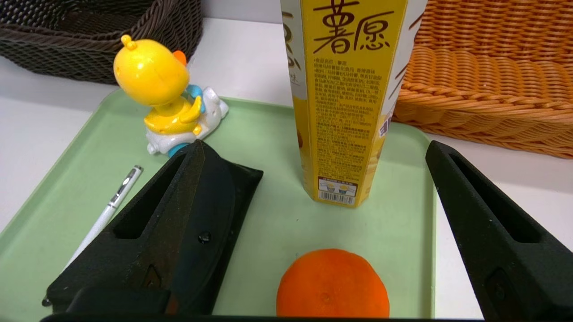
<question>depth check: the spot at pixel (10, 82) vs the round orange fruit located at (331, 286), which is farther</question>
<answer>the spot at pixel (10, 82)</answer>
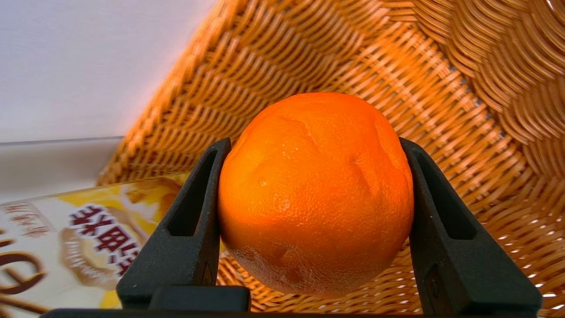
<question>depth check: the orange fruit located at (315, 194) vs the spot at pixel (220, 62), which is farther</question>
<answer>the spot at pixel (220, 62)</answer>
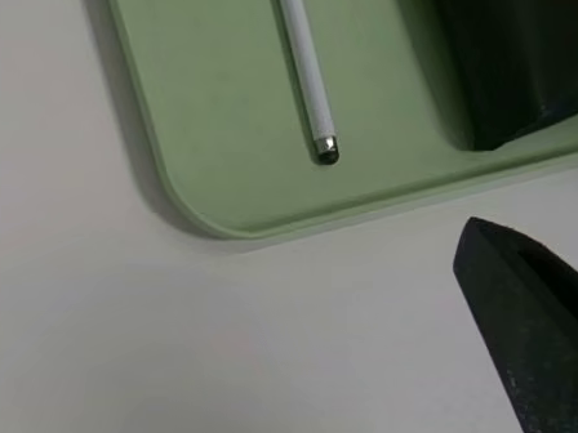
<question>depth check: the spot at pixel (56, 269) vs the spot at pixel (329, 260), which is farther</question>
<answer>the spot at pixel (329, 260)</answer>
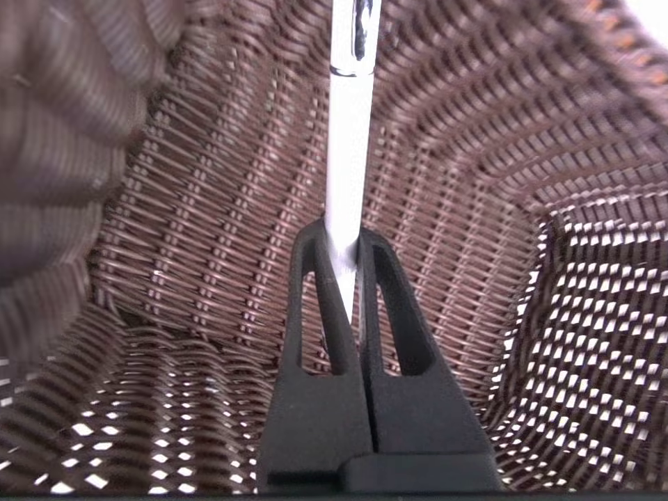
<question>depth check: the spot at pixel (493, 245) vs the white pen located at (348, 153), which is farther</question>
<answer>the spot at pixel (493, 245)</answer>
